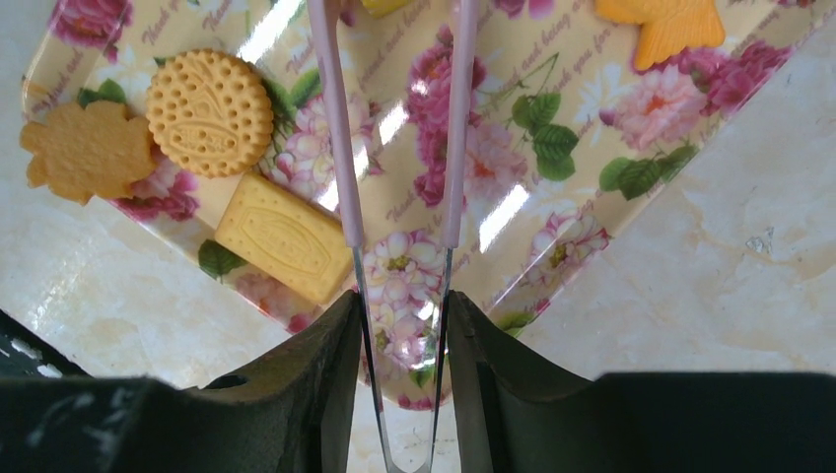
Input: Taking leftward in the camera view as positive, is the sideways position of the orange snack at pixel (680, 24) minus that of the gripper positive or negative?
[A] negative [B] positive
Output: [A] negative
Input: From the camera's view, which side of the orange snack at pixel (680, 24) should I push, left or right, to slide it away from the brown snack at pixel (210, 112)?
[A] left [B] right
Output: [A] left
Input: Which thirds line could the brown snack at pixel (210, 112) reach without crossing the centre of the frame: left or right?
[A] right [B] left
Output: [B] left
